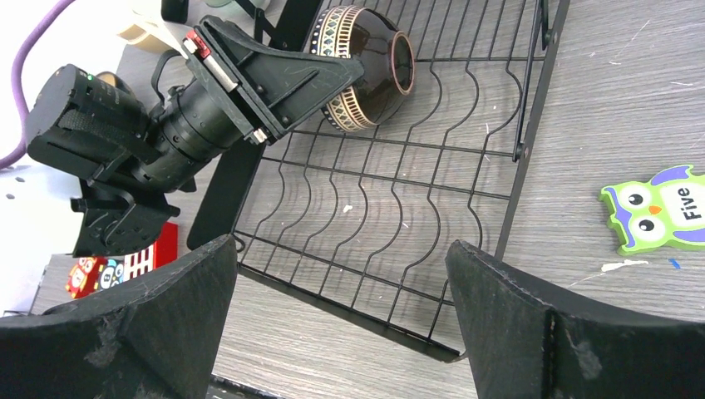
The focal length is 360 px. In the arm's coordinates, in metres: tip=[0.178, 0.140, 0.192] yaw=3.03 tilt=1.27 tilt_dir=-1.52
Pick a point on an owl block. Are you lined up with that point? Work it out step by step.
Owl block: at (657, 208)
Where the gripper would land if it went straight down: (448, 292)
Gap right in the picture ≈ 0.149 m
Gap up in the picture ≈ 0.044 m
Picture right, in the arm's axes = (cos(yaw), sin(yaw)) = (cos(3.03), sin(3.03)) = (-0.994, 0.111)
Picture up, in the arm's axes = (-sin(yaw), cos(yaw)) = (-0.111, -0.994)
Move = gap right * picture right + gap up * picture up = 0.149 * (-0.994, 0.111) + 0.044 * (-0.111, -0.994) = (-0.153, -0.027) m
Goal = tip + move = (0.178, 0.140) + (-0.153, -0.027) = (0.025, 0.113) m
Length of the move = sqrt((-0.153)^2 + (-0.027)^2) = 0.155 m
Lined up (within 0.02 m)? 0.155 >= 0.02, so no
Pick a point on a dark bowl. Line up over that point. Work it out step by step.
Dark bowl: at (356, 35)
Where the gripper would land if it went straight down: (448, 292)
Gap right in the picture ≈ -0.025 m
Gap up in the picture ≈ 0.190 m
Picture right, in the arm's axes = (cos(yaw), sin(yaw)) = (cos(3.03), sin(3.03)) = (-0.994, 0.111)
Picture up, in the arm's axes = (-sin(yaw), cos(yaw)) = (-0.111, -0.994)
Move = gap right * picture right + gap up * picture up = -0.025 * (-0.994, 0.111) + 0.190 * (-0.111, -0.994) = (0.004, -0.192) m
Goal = tip + move = (0.178, 0.140) + (0.004, -0.192) = (0.182, -0.052) m
Length of the move = sqrt(0.004^2 + (-0.192)^2) = 0.192 m
Already lined up (within 0.02 m)? 0.192 >= 0.02, so no
